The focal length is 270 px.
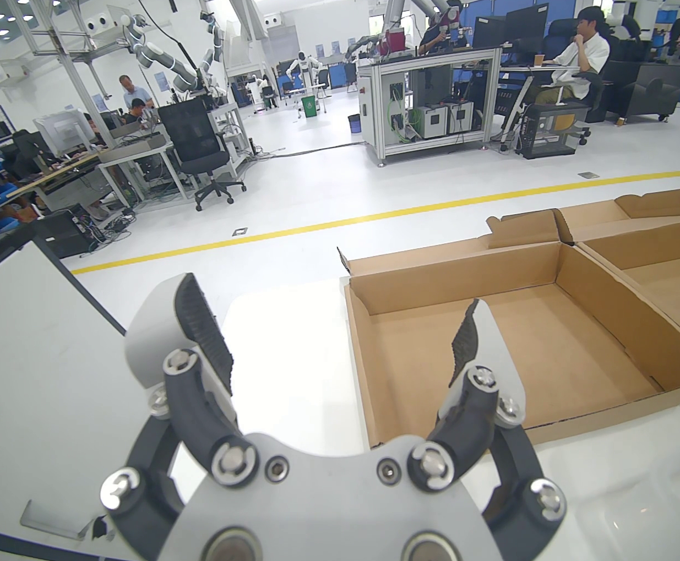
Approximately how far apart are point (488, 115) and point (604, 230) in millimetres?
3048

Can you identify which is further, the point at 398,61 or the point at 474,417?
the point at 398,61

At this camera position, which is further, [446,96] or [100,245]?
[446,96]

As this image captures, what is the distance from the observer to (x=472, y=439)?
0.065 m

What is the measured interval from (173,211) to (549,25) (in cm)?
446.7

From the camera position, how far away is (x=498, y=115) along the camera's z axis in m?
3.094

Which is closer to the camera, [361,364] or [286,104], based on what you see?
[361,364]

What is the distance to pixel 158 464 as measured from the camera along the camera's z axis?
0.068 meters

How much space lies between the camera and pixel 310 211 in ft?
7.694

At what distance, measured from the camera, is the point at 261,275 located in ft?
5.699

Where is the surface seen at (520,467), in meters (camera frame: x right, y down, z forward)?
(0.049, 0.050, 0.067)

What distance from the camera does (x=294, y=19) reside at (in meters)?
4.867

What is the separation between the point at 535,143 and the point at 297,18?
16.575 ft

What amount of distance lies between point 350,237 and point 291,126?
398.5cm

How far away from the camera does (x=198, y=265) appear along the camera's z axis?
6.391 ft

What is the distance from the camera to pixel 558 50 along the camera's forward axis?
2496mm

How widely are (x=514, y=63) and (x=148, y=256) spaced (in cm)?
385.8

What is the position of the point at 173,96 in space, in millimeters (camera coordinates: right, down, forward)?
(-1942, -2146, 2913)

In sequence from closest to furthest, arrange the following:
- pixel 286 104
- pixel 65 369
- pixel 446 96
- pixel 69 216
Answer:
pixel 65 369, pixel 69 216, pixel 446 96, pixel 286 104

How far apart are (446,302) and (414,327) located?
0.070 meters

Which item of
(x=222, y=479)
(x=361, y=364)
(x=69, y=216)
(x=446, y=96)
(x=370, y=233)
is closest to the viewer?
(x=222, y=479)

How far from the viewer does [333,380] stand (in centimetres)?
34.2

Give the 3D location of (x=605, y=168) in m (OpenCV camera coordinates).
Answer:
(2.314, -0.976, 2.190)
